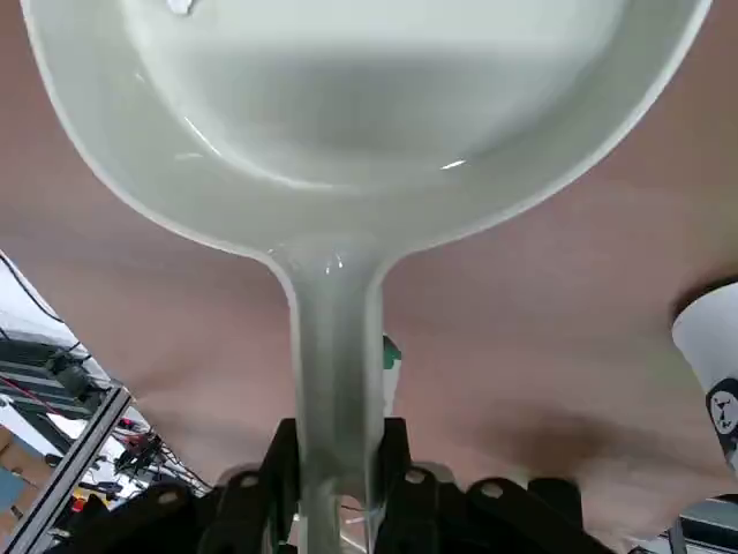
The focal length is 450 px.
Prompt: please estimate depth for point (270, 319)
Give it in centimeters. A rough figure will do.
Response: Its depth is about 66 centimetres.

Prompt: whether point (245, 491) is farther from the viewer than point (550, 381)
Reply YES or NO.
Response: NO

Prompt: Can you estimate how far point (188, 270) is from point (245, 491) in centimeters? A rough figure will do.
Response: I'd say 56 centimetres.

